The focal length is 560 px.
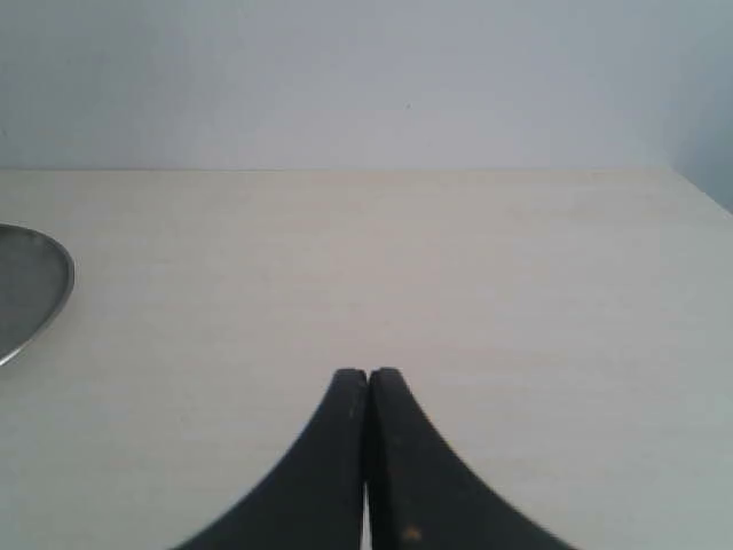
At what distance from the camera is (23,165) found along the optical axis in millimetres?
650

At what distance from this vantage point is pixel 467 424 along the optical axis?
346mm

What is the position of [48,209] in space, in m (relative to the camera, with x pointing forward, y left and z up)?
(0.569, 0.316, 0.043)

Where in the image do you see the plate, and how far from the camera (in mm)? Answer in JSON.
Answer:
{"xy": [29, 292], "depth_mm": 439}

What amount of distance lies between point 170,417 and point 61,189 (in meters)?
0.372

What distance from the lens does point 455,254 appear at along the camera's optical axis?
511mm

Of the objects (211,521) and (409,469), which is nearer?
(409,469)

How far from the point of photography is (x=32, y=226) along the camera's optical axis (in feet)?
1.771

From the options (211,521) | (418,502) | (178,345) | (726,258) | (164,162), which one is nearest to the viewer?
(418,502)

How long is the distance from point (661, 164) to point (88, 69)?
2.144 ft

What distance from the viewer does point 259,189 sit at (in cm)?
61.8

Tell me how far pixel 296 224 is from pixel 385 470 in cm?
48.2

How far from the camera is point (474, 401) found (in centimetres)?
36.2

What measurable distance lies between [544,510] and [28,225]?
0.507m

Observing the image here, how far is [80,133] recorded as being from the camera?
2.069 ft

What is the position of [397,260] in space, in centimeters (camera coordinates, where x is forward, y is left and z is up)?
(50.2, -2.9, -0.8)

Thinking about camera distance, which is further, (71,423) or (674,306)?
(674,306)

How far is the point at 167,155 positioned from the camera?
25.56 inches
